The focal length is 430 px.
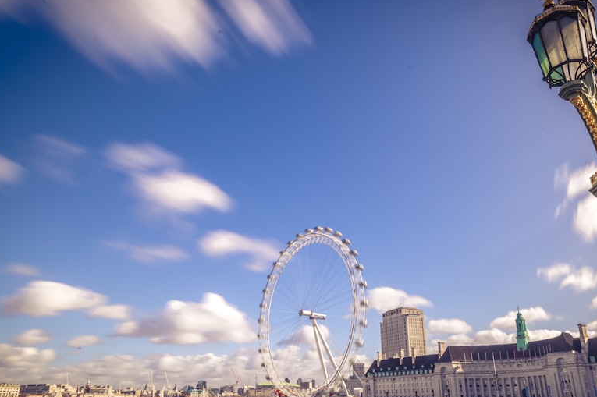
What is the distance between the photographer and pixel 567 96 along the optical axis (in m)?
13.2

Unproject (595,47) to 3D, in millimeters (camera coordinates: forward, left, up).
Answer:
(13670, -9690, 4921)

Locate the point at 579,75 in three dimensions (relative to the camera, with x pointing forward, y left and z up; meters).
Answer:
(13.56, -9.11, 3.97)

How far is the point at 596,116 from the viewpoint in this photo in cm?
1304

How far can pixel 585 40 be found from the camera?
1320 centimetres

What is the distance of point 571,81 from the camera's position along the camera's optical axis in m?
13.0

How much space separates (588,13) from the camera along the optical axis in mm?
13481

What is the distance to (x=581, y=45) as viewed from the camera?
13.1 metres

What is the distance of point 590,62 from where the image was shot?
13.3 metres

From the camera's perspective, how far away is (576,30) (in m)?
13.1

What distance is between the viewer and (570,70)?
44.3 ft

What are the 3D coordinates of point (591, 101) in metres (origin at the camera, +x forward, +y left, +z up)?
(13.10, -9.21, 3.03)
